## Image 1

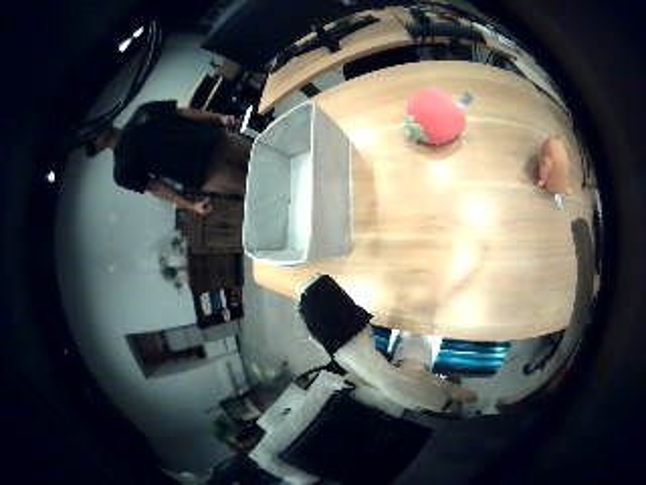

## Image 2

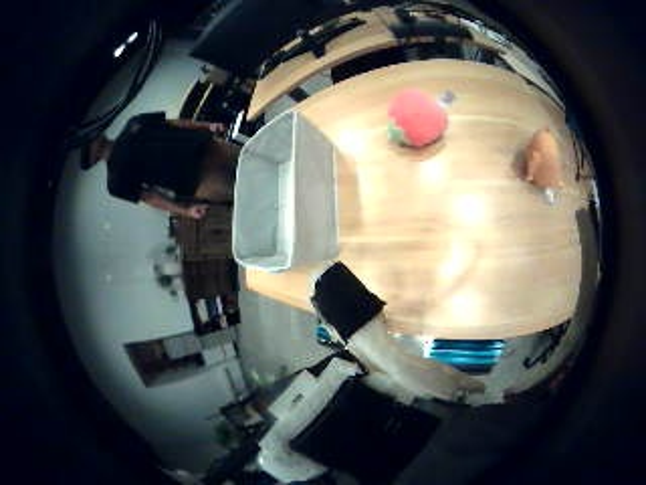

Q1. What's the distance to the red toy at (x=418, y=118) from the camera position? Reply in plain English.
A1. Looking through the camera, the red toy at (x=418, y=118) is about 19.4 centimeters away.

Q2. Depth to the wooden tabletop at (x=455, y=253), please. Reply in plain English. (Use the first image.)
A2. From where the picture was taken, the wooden tabletop at (x=455, y=253) is about 23.3 centimeters away.

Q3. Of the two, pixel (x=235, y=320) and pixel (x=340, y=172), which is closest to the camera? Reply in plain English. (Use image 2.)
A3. Depth-wise, of pixel (x=235, y=320) and pixel (x=340, y=172), the nearer is pixel (x=340, y=172).

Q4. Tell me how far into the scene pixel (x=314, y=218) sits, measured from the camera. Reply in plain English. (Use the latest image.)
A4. Pixel (x=314, y=218) sits 29.6 centimeters from the camera.

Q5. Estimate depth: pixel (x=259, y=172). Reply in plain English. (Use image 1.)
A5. Looking through the camera, pixel (x=259, y=172) is about 39.7 centimeters away.

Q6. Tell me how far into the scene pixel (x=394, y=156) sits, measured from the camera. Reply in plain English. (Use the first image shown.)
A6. Looking through the camera, pixel (x=394, y=156) is about 30.6 centimeters away.

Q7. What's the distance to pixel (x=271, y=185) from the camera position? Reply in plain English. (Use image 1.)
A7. The depth of pixel (x=271, y=185) is 43.2 centimeters.

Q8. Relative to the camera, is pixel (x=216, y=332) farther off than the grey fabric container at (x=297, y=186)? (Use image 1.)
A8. yes

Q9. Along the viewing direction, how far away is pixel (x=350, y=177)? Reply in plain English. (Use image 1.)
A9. The camera sees pixel (x=350, y=177) at a depth of 36.8 centimeters.

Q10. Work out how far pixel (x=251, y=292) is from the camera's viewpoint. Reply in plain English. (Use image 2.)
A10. Along the camera's viewing axis, pixel (x=251, y=292) is 200.6 centimeters out.

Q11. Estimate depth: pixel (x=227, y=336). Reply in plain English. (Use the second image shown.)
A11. Seen from the camera, pixel (x=227, y=336) lies at a depth of 212.9 centimeters.

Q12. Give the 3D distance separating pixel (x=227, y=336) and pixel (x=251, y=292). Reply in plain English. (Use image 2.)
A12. Pixel (x=227, y=336) and pixel (x=251, y=292) sit about 119.3 centimeters from each other.

